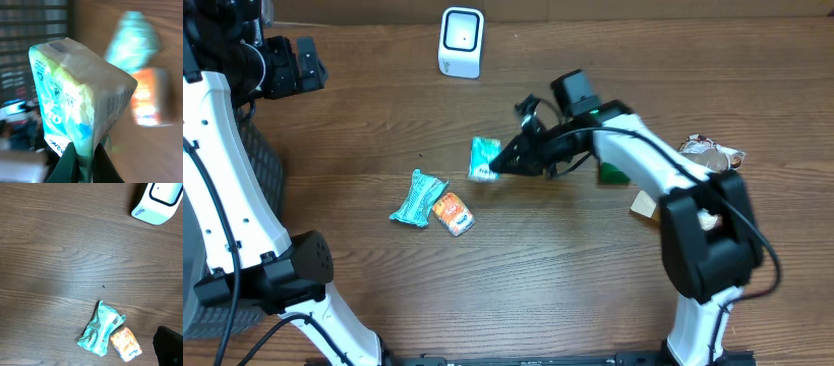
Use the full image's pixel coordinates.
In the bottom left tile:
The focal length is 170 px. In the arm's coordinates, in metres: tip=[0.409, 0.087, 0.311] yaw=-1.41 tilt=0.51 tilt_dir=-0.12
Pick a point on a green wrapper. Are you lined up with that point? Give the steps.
Green wrapper: pixel (101, 331)
Spot straight below the gripper: (54, 292)
Gap right in the picture ~ 0.110 m
Gap up in the picture ~ -0.090 m
Picture right, in the arm's axes = (cos(yaw), sin(yaw)) = (cos(-1.41), sin(-1.41)) = (0.160, -0.987)
Picture up, in the arm's axes = (-sin(yaw), cos(yaw)) = (0.987, 0.160)
Move = gap right * picture right + gap up * picture up = 0.110 * (0.160, -0.987) + (-0.090) * (0.987, 0.160) = (-0.071, -0.123) m
New position = tip + move = (0.409, 0.087) + (-0.071, -0.123) = (0.338, -0.036) m
Length of the move = sqrt((-0.071)**2 + (-0.123)**2) = 0.142 m
Lined up (within 0.02 m)? 0.142 >= 0.02, so no
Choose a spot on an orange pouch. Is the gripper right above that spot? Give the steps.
Orange pouch: pixel (126, 344)
Spot straight below the gripper: (54, 292)
Gap right in the picture ~ 0.175 m
Gap up in the picture ~ -0.126 m
Picture right, in the arm's axes = (cos(yaw), sin(yaw)) = (cos(-1.41), sin(-1.41)) = (0.160, -0.987)
Picture up, in the arm's axes = (-sin(yaw), cos(yaw)) = (0.987, 0.160)
Move = gap right * picture right + gap up * picture up = 0.175 * (0.160, -0.987) + (-0.126) * (0.987, 0.160) = (-0.096, -0.193) m
New position = tip + move = (0.409, 0.087) + (-0.096, -0.193) = (0.313, -0.106) m
Length of the move = sqrt((-0.096)**2 + (-0.193)**2) = 0.216 m
Lined up (within 0.02 m)? 0.216 >= 0.02, so no
